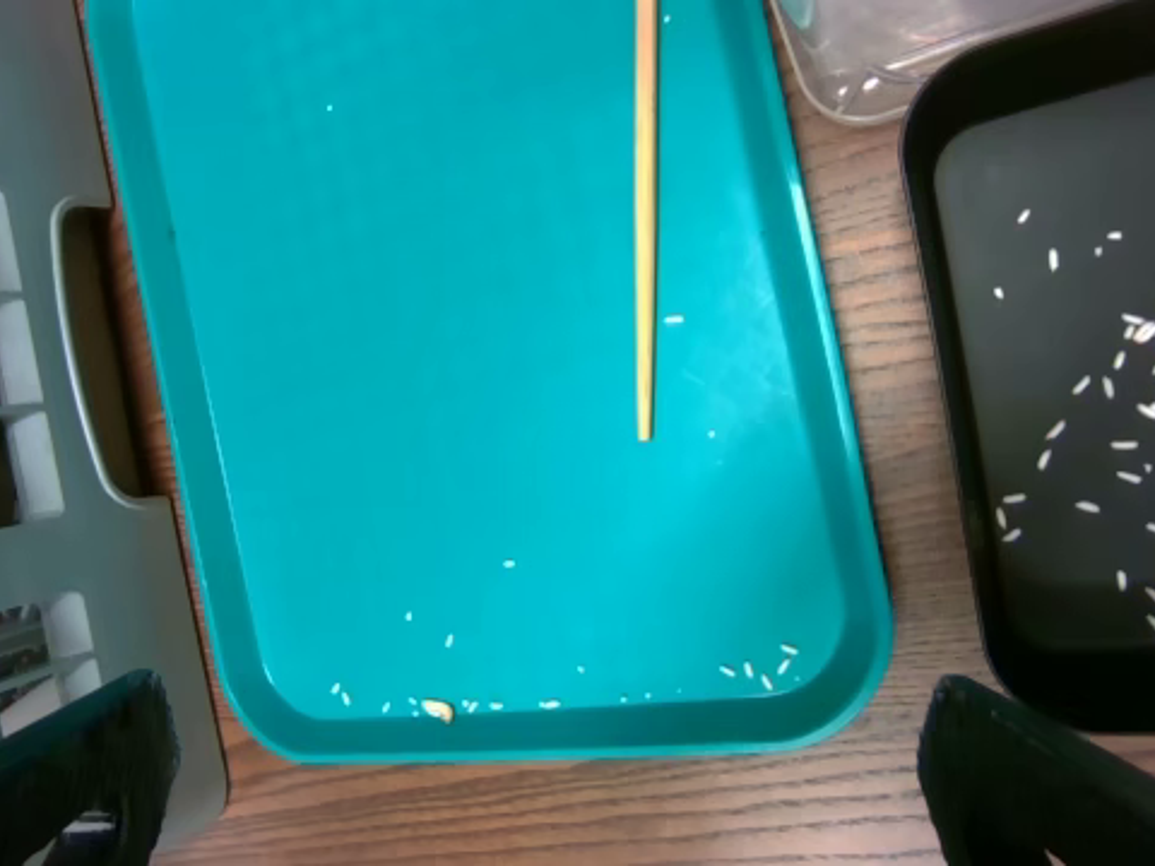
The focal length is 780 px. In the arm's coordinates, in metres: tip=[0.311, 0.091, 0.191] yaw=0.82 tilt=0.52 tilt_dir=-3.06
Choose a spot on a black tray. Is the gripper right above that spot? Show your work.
Black tray: pixel (1050, 121)
Where the gripper would land: (765, 487)
Error right in the image ≈ 0.080 m
Error up in the image ≈ 0.116 m
Image right, in the arm's axes = (cos(yaw), sin(yaw)) = (cos(0.82), sin(0.82)) = (0.682, 0.731)
Image up, in the arm's axes = (-sin(yaw), cos(yaw)) = (-0.731, 0.682)
Move = error right × image right + error up × image up = 0.080 × (0.682, 0.731) + 0.116 × (-0.731, 0.682) = (-0.030, 0.138) m
Goal = tip + move = (0.311, 0.091) + (-0.030, 0.138) = (0.281, 0.229) m
Distance to move = √((-0.030)² + 0.138²) = 0.141 m
Lined up (within 0.02 m)? 0.141 ≥ 0.02, so no
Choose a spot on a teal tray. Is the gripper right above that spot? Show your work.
Teal tray: pixel (494, 561)
Where the gripper would land: (765, 487)
Error right in the image ≈ -0.106 m
Error up in the image ≈ -0.039 m
Image right, in the arm's axes = (cos(yaw), sin(yaw)) = (cos(0.82), sin(0.82)) = (0.682, 0.731)
Image up, in the arm's axes = (-sin(yaw), cos(yaw)) = (-0.731, 0.682)
Move = error right × image right + error up × image up = -0.106 × (0.682, 0.731) + (-0.039) × (-0.731, 0.682) = (-0.044, -0.104) m
Goal = tip + move = (0.311, 0.091) + (-0.044, -0.104) = (0.267, -0.013) m
Distance to move = √((-0.044)² + (-0.104)²) = 0.113 m
Lined up (within 0.02 m)? 0.113 ≥ 0.02, so no
